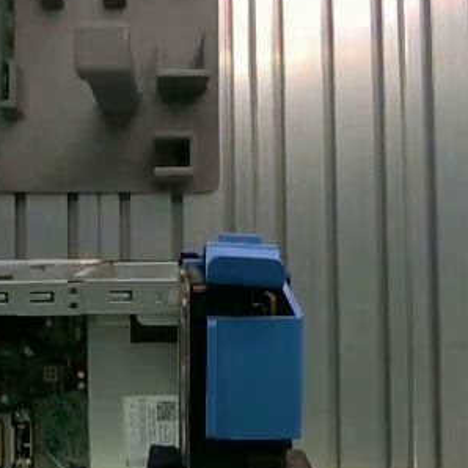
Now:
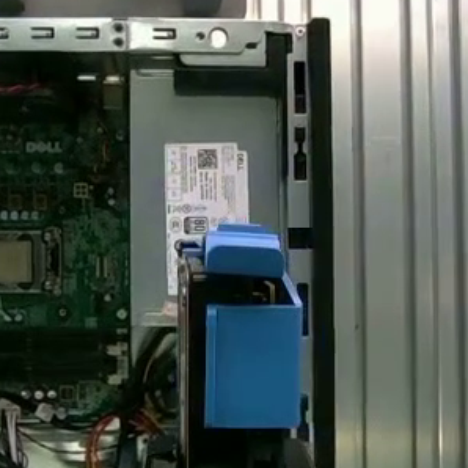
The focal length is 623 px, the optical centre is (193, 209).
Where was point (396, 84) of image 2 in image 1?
[372, 255]
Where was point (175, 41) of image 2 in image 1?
[131, 303]
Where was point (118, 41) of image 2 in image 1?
[73, 305]
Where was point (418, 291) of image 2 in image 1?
[394, 460]
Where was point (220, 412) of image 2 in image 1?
moved
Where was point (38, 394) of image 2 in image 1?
out of view
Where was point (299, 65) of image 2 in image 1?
hidden
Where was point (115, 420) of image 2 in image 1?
out of view
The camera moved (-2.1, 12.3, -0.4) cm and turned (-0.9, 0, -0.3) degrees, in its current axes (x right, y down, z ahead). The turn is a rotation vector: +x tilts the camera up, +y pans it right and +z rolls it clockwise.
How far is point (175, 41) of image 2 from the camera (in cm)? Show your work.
In image 1: (131, 303)
Lens distortion: small
With the camera's turn undone = (131, 303) rotated by (0.9, 0, 0.3) degrees = (131, 293)
Parallax in y = 293 - 41 = 252 px
Pixels from centre = 293 - 209 = 84 px
Depth = (focal length * move down - pixels from centre * move ahead) / parallax = (623 * 12.3 - 84 * (-0.4)) / 252 = (7662.9 - (-33.6)) / 252 = 7696.5 / 252 = 30.5 cm
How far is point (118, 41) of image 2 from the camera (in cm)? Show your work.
In image 1: (73, 305)
Lens distortion: small
With the camera's turn undone = (73, 305) rotated by (0.9, 0, 0.3) degrees = (73, 294)
Parallax in y = 294 - 41 = 253 px
Pixels from centre = 294 - 209 = 85 px
Depth = (focal length * move down - pixels from centre * move ahead) / parallax = (623 * 12.3 - 85 * (-0.4)) / 253 = (7662.9 - (-34)) / 253 = 7696.9 / 253 = 30.4 cm
